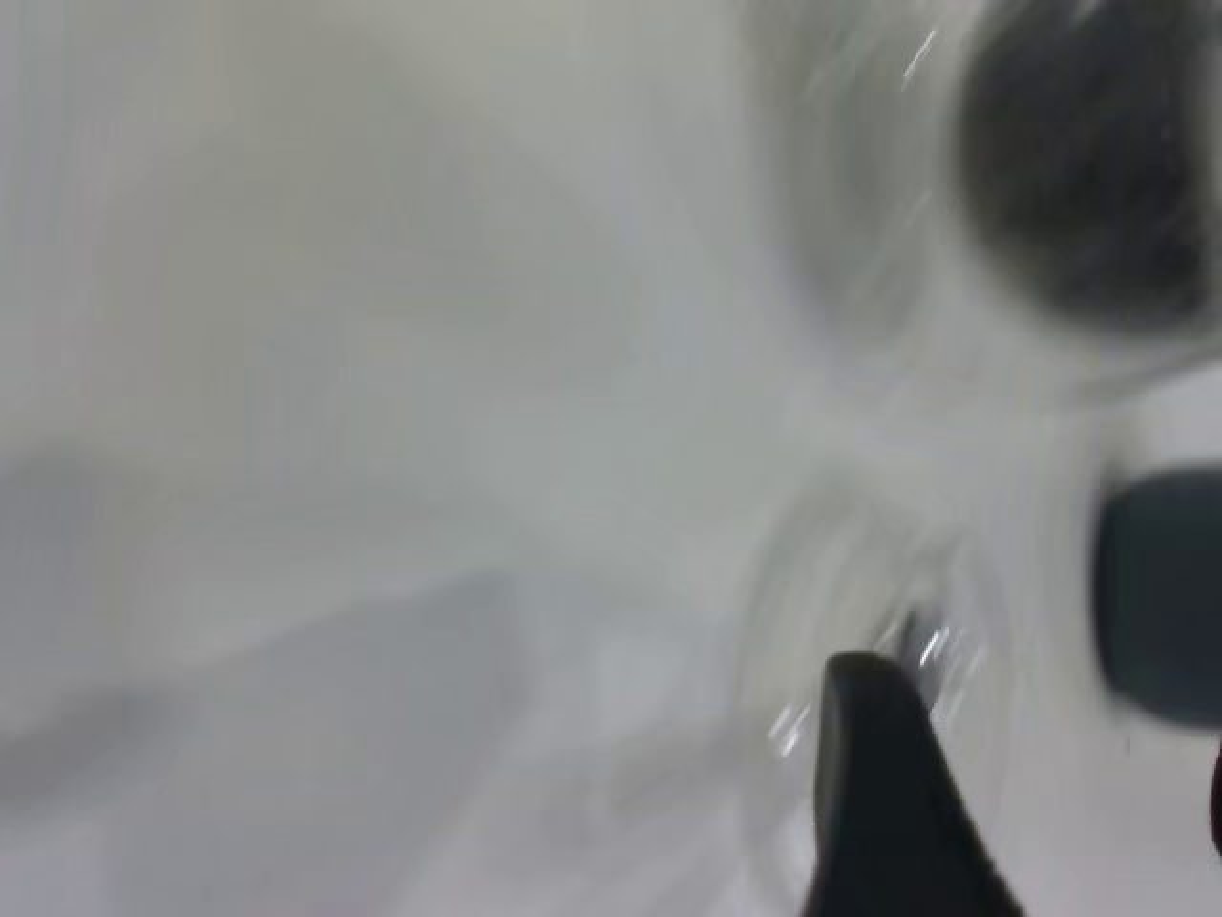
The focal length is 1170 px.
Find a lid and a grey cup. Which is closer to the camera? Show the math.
Lid: at (869, 593), depth ≈ 25.9 cm
Grey cup: at (1161, 593), depth ≈ 38.6 cm
Compare the depths: 25.9 < 38.6
Closer to the camera: lid
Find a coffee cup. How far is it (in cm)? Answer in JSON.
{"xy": [1089, 172], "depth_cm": 20.3}
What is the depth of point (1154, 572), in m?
0.39
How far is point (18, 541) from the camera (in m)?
0.11
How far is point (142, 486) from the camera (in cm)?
12.1
